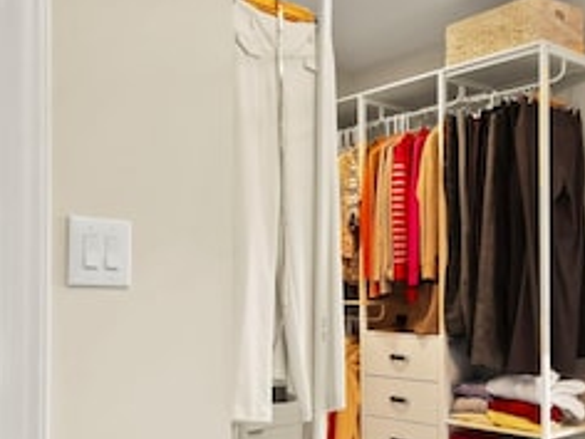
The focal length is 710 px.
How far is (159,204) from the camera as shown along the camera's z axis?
142 centimetres

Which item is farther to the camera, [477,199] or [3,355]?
[477,199]

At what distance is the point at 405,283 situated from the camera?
3356 mm

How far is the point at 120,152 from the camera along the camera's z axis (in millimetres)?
1373

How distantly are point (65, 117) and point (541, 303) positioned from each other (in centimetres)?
221

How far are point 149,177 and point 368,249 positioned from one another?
2.19m

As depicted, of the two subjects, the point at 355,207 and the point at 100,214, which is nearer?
the point at 100,214

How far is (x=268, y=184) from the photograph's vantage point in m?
1.82

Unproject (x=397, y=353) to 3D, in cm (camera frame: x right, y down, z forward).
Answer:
(48, 64, 331)

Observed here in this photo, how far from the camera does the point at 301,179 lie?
1.91 m

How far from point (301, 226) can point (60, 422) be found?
0.87 metres

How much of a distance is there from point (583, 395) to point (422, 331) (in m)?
0.73

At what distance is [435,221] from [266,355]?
1670 millimetres

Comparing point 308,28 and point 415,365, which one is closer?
point 308,28

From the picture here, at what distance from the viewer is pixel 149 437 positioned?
1.34 metres

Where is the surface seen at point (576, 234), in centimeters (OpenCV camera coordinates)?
(115, 8, 304)

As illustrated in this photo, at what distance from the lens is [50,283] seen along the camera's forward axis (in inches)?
48.5

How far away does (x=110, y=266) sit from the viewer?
1320 millimetres

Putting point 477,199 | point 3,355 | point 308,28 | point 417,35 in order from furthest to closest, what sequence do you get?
point 417,35 → point 477,199 → point 308,28 → point 3,355

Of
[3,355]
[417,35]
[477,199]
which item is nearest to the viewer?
[3,355]

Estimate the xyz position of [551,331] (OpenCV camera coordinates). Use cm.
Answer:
(103, 47, 292)

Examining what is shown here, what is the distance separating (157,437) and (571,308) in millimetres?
2104

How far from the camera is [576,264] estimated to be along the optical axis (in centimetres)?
300
